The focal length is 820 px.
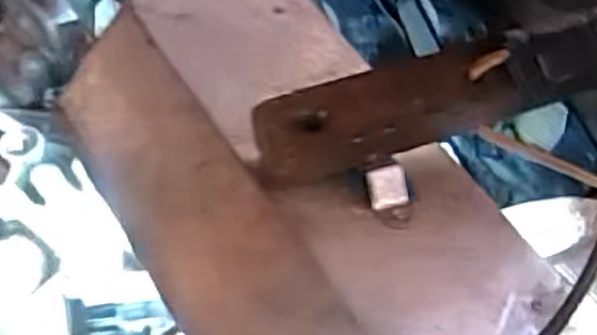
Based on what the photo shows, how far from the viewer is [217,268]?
29.5 centimetres

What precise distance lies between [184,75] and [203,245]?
79 mm

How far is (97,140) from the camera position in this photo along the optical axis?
0.338 meters

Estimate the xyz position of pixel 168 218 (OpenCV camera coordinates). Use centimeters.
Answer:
(-4.7, 1.9, 30.9)

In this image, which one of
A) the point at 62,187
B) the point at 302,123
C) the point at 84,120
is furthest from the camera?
the point at 62,187

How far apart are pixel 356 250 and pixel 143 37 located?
0.446 feet

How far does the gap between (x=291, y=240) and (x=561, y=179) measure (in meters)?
0.427

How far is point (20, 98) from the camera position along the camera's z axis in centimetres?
44.3

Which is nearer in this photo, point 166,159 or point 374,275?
point 374,275

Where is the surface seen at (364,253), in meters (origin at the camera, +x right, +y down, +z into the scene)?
(0.023, 0.031, 0.288)

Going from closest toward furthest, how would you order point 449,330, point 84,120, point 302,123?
point 449,330 → point 302,123 → point 84,120

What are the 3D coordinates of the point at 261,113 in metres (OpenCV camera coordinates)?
(-0.013, -0.019, 0.305)

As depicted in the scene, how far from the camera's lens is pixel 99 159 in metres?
0.333

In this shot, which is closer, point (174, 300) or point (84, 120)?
point (174, 300)

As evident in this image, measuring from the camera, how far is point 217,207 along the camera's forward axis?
0.303m

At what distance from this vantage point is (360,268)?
11.14 inches

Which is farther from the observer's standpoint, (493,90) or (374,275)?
(493,90)

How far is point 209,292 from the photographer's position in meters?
0.291

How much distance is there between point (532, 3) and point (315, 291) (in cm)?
37.8

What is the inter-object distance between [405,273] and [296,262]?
0.127 feet

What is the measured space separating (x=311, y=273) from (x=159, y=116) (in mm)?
97

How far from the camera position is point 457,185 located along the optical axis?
0.334 m

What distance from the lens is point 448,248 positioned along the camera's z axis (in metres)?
0.303
